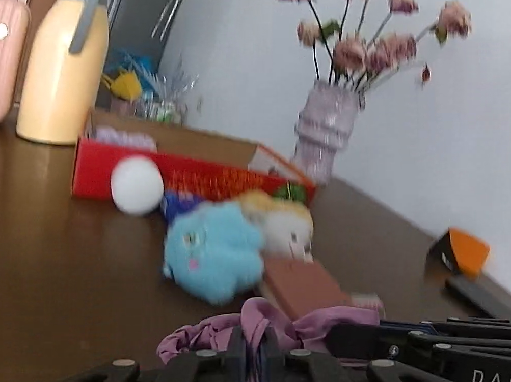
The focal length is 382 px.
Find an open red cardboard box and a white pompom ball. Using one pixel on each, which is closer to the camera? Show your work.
Open red cardboard box: pixel (204, 178), depth: about 47.2 cm
White pompom ball: pixel (136, 186), depth: about 40.5 cm
Depths: 40.5 < 47.2
Closer: white pompom ball
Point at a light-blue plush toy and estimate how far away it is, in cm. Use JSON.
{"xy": [213, 252], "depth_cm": 31.5}
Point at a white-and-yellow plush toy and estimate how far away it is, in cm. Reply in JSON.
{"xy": [287, 224], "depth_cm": 38.6}
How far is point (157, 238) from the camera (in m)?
0.391
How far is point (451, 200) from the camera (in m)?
0.797
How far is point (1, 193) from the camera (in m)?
0.360
